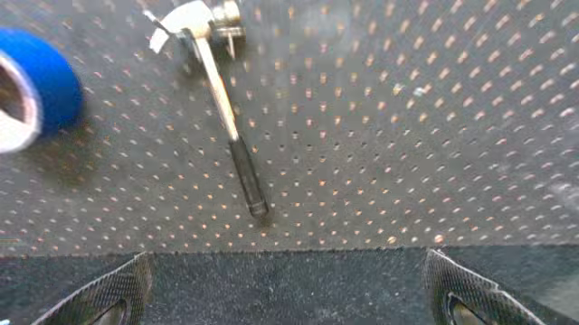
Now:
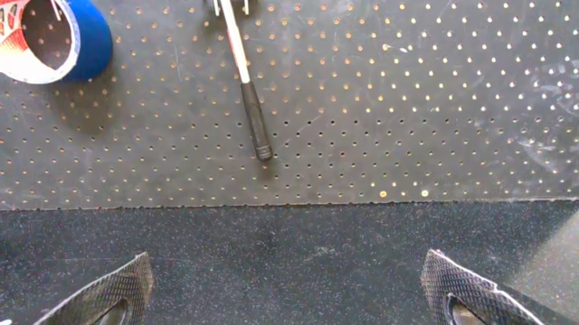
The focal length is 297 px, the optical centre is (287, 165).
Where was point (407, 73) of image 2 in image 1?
[423, 117]
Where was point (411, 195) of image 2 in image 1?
[423, 240]
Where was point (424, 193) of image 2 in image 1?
[438, 238]
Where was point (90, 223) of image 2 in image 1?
[79, 275]
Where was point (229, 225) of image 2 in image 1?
[225, 278]
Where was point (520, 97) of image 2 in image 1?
[554, 140]
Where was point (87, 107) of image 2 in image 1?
[63, 159]
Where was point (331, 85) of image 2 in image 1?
[334, 132]
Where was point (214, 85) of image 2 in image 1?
[201, 133]
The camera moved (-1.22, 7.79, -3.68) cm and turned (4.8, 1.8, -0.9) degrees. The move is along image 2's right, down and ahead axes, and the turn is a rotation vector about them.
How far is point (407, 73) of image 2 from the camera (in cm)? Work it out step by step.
In image 1: (423, 117)
Lens distortion: small
Corrected for the turn = (423, 117) rotated by (-4.8, -1.8, 0.9) degrees = (411, 145)
Shift in y = 145 - 73 = 72 px
Pixels from centre = 145 - 165 = -20 px
Depth = (focal length * move down - pixels from centre * move ahead) / shift = (297 * 7.79 - (-20) * (-3.68)) / 72 = (2313.63 - 73.6) / 72 = 2240.03 / 72 = 31.1 cm
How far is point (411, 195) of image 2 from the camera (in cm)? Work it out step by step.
In image 1: (423, 240)
Lens distortion: small
Corrected for the turn = (423, 240) rotated by (-4.8, -1.8, 0.9) degrees = (414, 268)
Shift in y = 268 - 195 = 73 px
Pixels from centre = 268 - 165 = 103 px
Depth = (focal length * move down - pixels from centre * move ahead) / shift = (297 * 7.79 - 103 * (-3.68)) / 73 = (2313.63 - (-379.04)) / 73 = 2692.67 / 73 = 36.9 cm
